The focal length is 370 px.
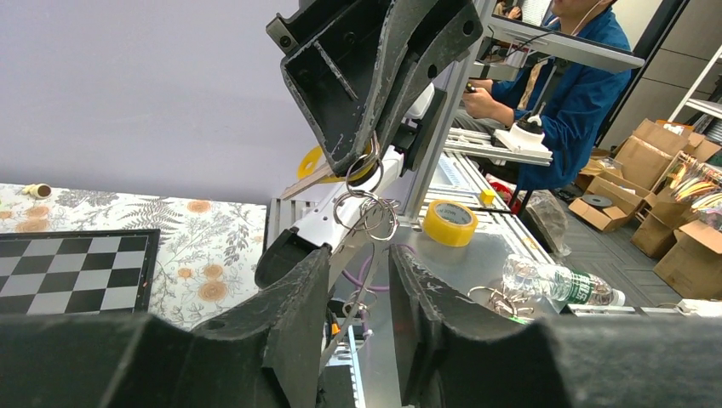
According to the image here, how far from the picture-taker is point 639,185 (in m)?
3.110

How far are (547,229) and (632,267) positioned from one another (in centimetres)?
83.9

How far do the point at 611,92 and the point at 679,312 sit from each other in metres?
0.794

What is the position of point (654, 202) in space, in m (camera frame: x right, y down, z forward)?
(2.254, -0.040, 2.798)

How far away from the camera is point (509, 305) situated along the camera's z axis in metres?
0.622

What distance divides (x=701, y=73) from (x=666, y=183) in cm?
108.4

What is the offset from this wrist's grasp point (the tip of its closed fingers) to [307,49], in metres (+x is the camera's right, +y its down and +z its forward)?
(-0.026, -0.100, 0.037)

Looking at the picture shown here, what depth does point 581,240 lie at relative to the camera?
2603mm

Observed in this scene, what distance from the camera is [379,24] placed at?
0.188 meters

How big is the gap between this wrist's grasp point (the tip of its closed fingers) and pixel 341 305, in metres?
0.421

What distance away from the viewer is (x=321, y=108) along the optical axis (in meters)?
0.178

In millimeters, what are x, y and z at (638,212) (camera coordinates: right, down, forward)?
(2243, 41, 2941)

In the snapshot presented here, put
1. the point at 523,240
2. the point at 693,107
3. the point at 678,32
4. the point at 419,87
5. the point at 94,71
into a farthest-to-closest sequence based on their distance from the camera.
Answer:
the point at 678,32, the point at 693,107, the point at 523,240, the point at 94,71, the point at 419,87

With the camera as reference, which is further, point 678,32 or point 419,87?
point 678,32

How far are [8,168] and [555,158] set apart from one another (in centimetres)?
149.3

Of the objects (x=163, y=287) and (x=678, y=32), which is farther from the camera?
(x=678, y=32)

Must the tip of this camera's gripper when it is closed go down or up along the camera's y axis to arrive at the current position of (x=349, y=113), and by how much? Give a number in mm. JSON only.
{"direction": "up", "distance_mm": 61}

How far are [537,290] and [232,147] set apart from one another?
0.615 m

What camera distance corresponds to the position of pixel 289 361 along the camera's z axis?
0.080 metres

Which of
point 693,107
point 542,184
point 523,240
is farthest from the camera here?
point 693,107

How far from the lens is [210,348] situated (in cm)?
4.3

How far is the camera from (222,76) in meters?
0.609

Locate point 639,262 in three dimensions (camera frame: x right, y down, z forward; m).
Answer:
(1.935, 0.380, 2.528)

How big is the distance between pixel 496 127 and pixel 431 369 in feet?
4.704

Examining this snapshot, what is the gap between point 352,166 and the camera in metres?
0.151

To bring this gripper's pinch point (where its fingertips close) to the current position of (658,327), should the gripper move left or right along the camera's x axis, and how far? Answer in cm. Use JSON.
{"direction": "right", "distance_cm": 2.9}

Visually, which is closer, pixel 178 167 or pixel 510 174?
pixel 178 167
